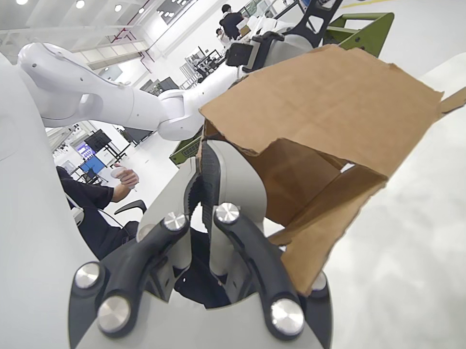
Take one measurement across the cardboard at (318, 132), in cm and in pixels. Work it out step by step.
Real span ≈ 8.4 cm
Opposite edges: (249, 74), (382, 186)
Span in the image = √((382 − 249)² + (186 − 74)²) = 174 px
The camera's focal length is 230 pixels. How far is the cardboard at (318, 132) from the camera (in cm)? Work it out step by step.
Distance = focal length × real span / span in the image = 230 × 8.4 / 174 = 11.1 cm
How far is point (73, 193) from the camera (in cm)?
100.1
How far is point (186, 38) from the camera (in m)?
5.923
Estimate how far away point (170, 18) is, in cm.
596.5
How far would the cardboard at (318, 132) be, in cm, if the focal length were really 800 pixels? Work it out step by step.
Distance = focal length × real span / span in the image = 800 × 8.4 / 174 = 38.6 cm
